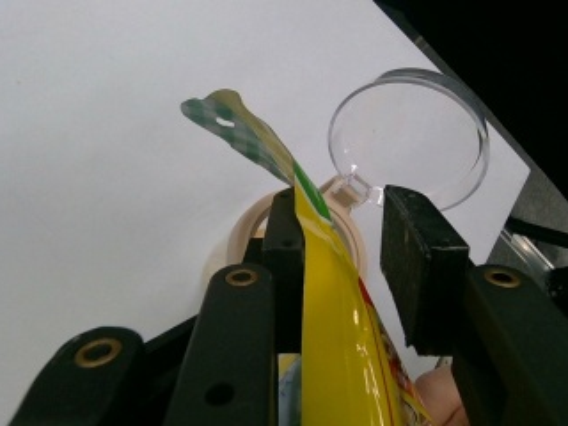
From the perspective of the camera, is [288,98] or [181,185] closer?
[181,185]

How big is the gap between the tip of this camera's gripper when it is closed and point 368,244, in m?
0.240

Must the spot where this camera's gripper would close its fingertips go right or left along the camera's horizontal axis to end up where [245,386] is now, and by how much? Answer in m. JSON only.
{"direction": "left", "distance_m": 0.022}

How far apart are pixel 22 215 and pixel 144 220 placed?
2.84 inches

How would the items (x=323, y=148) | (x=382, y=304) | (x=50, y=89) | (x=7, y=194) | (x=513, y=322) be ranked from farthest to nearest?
(x=323, y=148)
(x=382, y=304)
(x=50, y=89)
(x=7, y=194)
(x=513, y=322)

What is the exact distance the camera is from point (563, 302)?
42.7 centimetres

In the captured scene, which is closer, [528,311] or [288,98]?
[528,311]

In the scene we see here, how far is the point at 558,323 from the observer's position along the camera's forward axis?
0.194 ft

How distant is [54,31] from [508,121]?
1.252 metres

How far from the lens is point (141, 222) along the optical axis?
27.8 centimetres

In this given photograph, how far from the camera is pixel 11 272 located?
24.3 cm

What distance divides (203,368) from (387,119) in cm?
16.5

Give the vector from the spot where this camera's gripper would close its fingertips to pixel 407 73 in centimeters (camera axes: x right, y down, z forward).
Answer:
(3.9, -6.5, 6.0)

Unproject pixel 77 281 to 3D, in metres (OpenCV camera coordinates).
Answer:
(-0.131, 0.044, 0.254)

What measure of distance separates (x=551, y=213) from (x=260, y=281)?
1716 millimetres

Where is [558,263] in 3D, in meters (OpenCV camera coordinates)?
(1.009, 0.186, 1.345)

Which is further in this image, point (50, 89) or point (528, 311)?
point (50, 89)

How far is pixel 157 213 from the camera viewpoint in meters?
0.284

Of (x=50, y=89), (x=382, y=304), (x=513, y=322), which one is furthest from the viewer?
(x=382, y=304)

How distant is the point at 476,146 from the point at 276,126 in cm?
19.9

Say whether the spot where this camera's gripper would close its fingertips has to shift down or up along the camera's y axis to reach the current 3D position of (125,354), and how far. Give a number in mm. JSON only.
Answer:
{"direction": "down", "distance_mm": 19}

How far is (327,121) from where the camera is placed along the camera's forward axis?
1.195 ft

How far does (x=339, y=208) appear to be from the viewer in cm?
23.1

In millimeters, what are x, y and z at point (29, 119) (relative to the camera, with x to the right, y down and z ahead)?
(-173, -64, 272)

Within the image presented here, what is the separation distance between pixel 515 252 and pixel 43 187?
146.1 cm

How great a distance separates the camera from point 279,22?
1.246 feet

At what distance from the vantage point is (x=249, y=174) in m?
0.319
